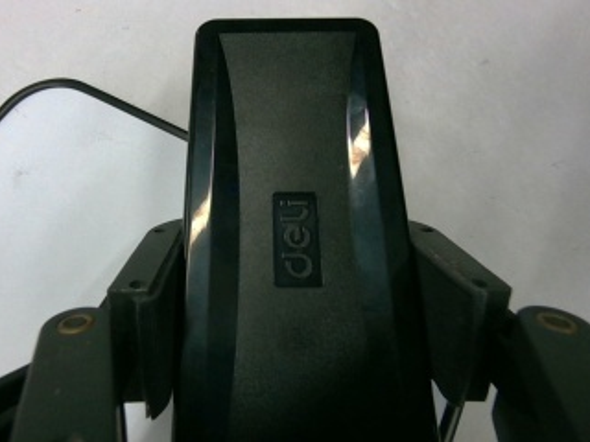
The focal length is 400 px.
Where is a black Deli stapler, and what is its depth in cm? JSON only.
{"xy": [294, 229], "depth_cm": 8.0}
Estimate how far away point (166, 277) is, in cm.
7.2
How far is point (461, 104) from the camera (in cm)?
13.7
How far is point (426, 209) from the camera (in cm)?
12.3
